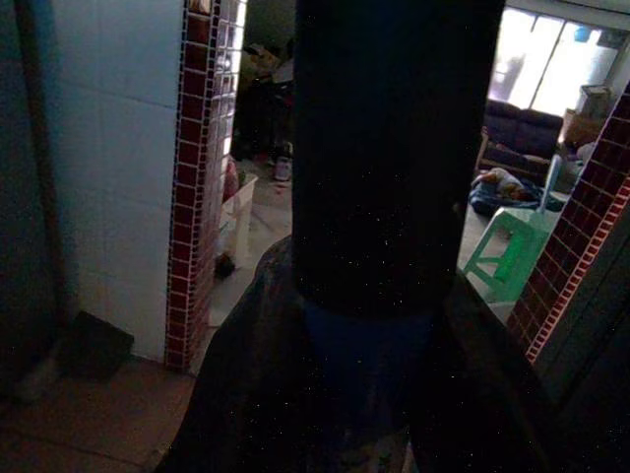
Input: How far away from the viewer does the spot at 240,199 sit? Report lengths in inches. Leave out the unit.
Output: 51.1
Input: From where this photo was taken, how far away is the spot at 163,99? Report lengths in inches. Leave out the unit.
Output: 30.8
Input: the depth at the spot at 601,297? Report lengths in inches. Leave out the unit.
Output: 31.4
